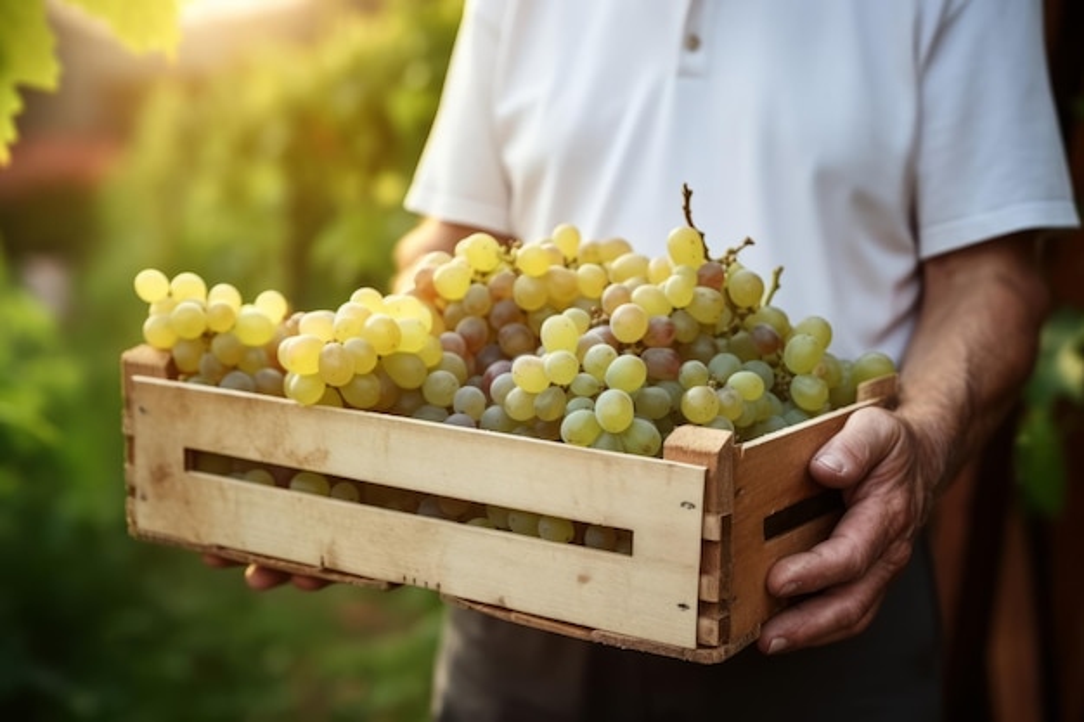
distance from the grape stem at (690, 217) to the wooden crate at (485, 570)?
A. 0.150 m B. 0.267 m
B.
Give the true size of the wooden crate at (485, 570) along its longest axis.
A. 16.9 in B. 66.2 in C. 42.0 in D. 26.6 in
A.
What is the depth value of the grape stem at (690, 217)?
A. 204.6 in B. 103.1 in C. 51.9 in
C.
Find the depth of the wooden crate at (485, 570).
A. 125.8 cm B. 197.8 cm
A.
